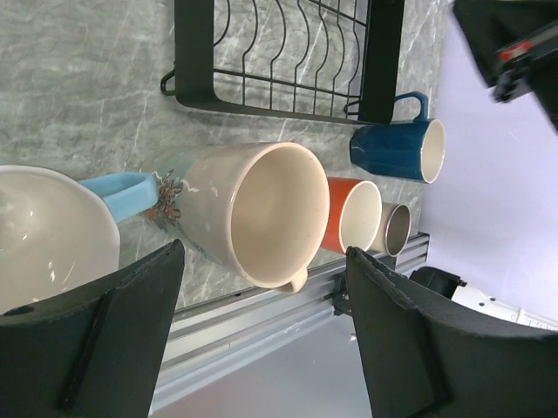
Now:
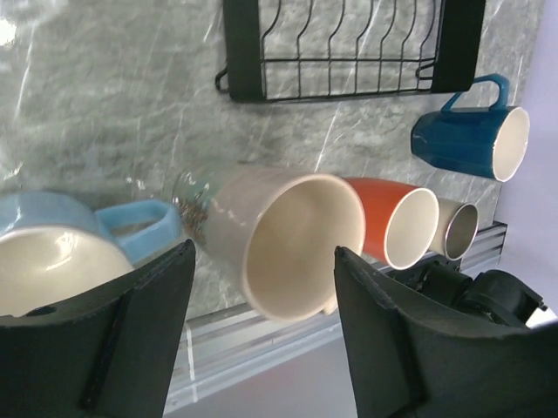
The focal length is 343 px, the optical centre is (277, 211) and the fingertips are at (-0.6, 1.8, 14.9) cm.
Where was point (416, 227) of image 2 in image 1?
[364, 219]
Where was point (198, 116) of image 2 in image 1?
[161, 105]
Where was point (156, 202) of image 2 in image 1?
[130, 173]
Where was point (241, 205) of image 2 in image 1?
[218, 174]
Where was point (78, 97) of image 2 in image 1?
[40, 70]
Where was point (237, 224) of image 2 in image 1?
[213, 194]
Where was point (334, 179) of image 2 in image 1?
[302, 148]
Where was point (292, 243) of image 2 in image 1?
[258, 225]
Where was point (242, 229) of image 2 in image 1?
[218, 199]
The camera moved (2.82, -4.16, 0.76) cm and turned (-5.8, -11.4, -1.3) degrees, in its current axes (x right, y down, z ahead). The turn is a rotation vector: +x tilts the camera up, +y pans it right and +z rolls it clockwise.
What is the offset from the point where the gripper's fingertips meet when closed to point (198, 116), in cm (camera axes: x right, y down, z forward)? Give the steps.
In image 1: (161, 105)
Lens distortion: small
With the camera's turn undone = (161, 105) rotated by (5.8, 11.4, 1.3) degrees = (233, 70)
Shift in y = 70 − 116 = -46 px
Pixels from centre = 70 − 211 = -141 px
Depth = (focal length × move down − pixels from centre × move ahead) / shift = (343 × (-4.16) − (-141) × 0.76) / (-46) = (-1426.88 − (-107.16)) / (-46) = -1319.72 / (-46) = 28.7 cm
Right of the camera = (x − centre x) × depth / focal length = (198 − 277) × 28.7 / 343 = -6.6 cm
Down from the camera = (y − centre y) × depth / focal length = (116 − 211) × 28.7 / 343 = -7.9 cm
Offset = (right, down, depth) − fingertips = (-6.6, -7.9, 28.7) − (-0.6, 1.8, 14.9) = (-6.0, -9.7, 13.8) cm
If I closed now, would that point be between the fingertips? no
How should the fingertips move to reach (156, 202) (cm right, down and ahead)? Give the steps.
In image 1: (130, 173)
Lens distortion: small
With the camera's turn undone = (130, 173) rotated by (5.8, 11.4, 1.3) degrees = (205, 138)
Shift in y = 138 − 202 = -64 px
Pixels from centre = 138 − 211 = -73 px
Depth = (focal length × move down − pixels from centre × move ahead) / shift = (343 × (-4.16) − (-73) × 0.76) / (-64) = (-1426.88 − (-55.48)) / (-64) = -1371.4 / (-64) = 21.4 cm
Right of the camera = (x − centre x) × depth / focal length = (156 − 277) × 21.4 / 343 = -7.5 cm
Down from the camera = (y − centre y) × depth / focal length = (202 − 211) × 21.4 / 343 = -0.6 cm
Offset = (right, down, depth) − fingertips = (-7.5, -0.6, 21.4) − (-0.6, 1.8, 14.9) = (-6.9, -2.4, 6.5) cm
If I closed now, would that point be between the fingertips? no
